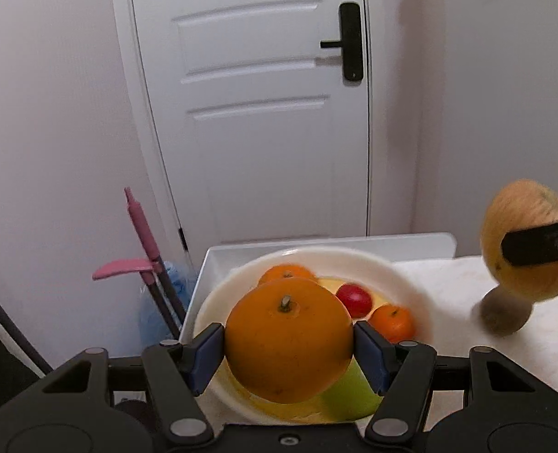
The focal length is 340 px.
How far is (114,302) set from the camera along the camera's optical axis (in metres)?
0.94

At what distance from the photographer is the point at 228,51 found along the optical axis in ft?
3.37

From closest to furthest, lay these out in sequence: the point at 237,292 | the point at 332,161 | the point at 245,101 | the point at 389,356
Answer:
1. the point at 389,356
2. the point at 237,292
3. the point at 245,101
4. the point at 332,161

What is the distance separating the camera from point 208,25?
0.98 metres

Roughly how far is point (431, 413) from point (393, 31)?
112.6 cm

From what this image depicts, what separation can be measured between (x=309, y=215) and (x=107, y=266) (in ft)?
3.12

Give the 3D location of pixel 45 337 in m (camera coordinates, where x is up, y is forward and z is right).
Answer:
(-0.234, 0.596, -0.520)

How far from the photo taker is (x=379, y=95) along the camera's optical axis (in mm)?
1085

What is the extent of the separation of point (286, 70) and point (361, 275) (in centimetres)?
92.6

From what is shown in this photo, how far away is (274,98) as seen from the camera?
1111 mm

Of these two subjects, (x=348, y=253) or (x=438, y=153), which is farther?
(x=438, y=153)

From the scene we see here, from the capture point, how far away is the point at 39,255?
0.62 m

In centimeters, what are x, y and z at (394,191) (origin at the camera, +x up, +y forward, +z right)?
(14.2, 127.8, 44.6)

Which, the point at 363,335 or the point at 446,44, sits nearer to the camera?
the point at 363,335

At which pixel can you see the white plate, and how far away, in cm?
[404,281], 29.9 cm

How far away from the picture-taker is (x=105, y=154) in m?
0.94

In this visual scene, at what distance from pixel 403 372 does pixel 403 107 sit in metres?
1.19

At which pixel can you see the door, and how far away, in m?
[248,85], 1.089 m

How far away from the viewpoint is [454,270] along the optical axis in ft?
1.13
